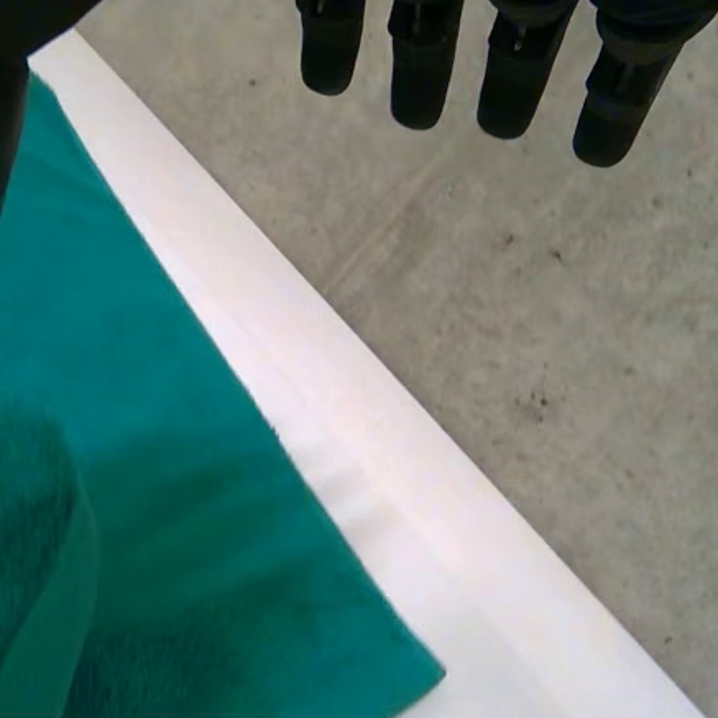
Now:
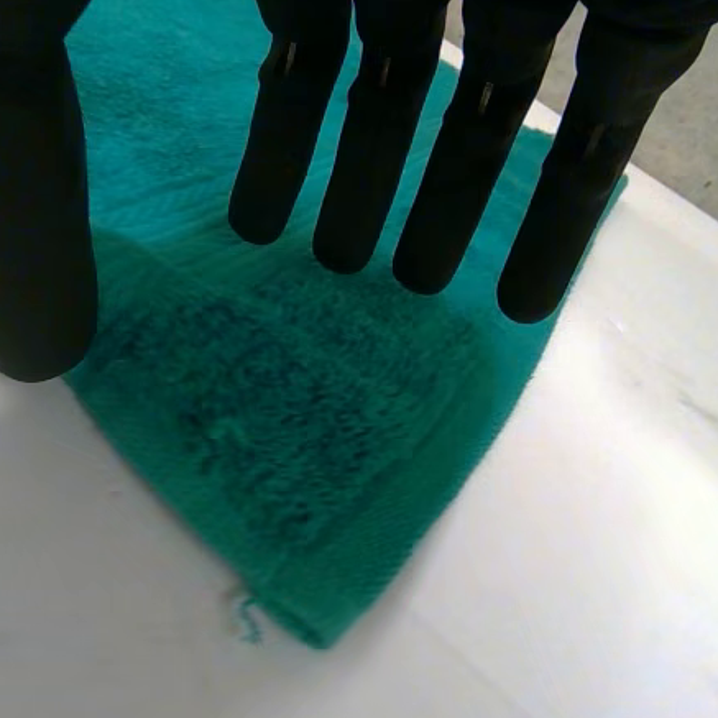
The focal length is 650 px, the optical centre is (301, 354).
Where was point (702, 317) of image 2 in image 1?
out of view
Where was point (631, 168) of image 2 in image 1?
[589, 602]
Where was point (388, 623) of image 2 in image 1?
out of view
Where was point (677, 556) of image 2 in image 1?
out of view
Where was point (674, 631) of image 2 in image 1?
out of view
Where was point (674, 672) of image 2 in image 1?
out of view
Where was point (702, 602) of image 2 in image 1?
out of view
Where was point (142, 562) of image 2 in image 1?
out of view
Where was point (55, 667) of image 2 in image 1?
out of view
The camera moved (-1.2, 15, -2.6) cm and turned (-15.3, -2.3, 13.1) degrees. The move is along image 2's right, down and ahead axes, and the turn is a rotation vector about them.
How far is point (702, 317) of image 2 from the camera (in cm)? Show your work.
In image 1: out of view, so can't triangulate
Estimated depth ≈ 29.0 cm
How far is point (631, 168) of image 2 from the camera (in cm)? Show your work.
In image 1: (589, 602)
Lens distortion: small
Without the rotation = (589, 602) rotated by (15.3, 2.3, -13.1) degrees = (634, 351)
Parallax in y = 351 − 168 = 183 px
Pixels from centre = 351 − 354 = -3 px
Depth = (focal length × move down − pixels from centre × move ahead) / parallax = (650 × 15 − (-3) × (-2.6)) / 183 = (9750 − 7.8) / 183 = 9742.2 / 183 = 53.2 cm
